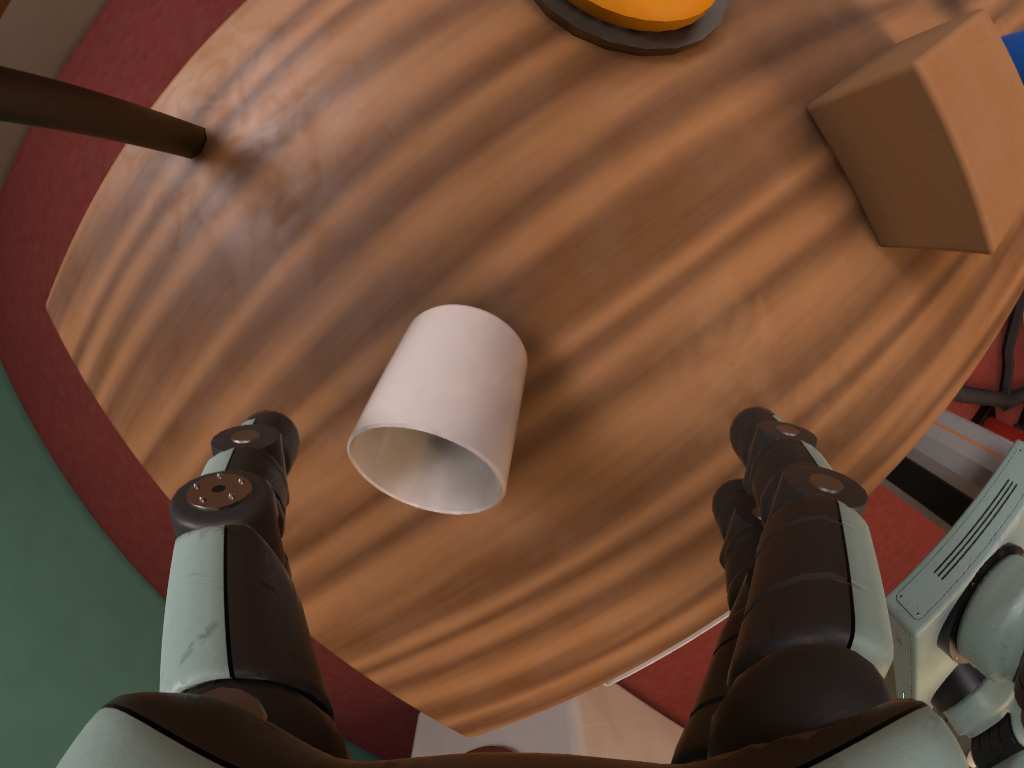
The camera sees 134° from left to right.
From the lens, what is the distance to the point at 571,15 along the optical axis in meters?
0.209

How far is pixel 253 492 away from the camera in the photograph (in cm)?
8.7

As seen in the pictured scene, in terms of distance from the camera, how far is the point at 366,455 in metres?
0.219

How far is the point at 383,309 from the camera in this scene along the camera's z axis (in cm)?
27.3

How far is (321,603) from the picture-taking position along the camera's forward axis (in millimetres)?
342

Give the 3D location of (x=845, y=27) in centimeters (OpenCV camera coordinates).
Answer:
(28.6, -30.6, 20.4)

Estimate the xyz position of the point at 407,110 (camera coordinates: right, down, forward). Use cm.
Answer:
(-6.7, -17.6, 23.8)

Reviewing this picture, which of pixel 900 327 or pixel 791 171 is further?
pixel 900 327

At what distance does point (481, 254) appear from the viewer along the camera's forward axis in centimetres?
26.4

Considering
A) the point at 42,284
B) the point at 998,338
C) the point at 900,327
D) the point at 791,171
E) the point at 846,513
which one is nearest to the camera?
the point at 846,513

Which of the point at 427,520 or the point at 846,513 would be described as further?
the point at 427,520

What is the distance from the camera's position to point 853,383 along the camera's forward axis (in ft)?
0.946

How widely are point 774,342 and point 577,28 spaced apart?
0.842 ft

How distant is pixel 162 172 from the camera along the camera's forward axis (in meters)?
0.239

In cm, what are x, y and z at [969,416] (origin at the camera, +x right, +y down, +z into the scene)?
(199.7, 14.2, 114.7)

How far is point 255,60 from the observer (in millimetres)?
220

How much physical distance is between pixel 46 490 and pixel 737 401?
2.377 metres

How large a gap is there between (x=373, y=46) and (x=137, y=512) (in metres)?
1.869

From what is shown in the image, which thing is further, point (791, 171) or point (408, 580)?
point (408, 580)

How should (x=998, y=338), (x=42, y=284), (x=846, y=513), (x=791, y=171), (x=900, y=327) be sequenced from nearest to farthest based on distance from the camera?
(x=846, y=513) → (x=791, y=171) → (x=900, y=327) → (x=42, y=284) → (x=998, y=338)

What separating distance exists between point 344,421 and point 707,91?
0.346m

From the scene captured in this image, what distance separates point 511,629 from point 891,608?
0.472m

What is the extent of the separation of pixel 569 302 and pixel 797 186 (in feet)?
0.644
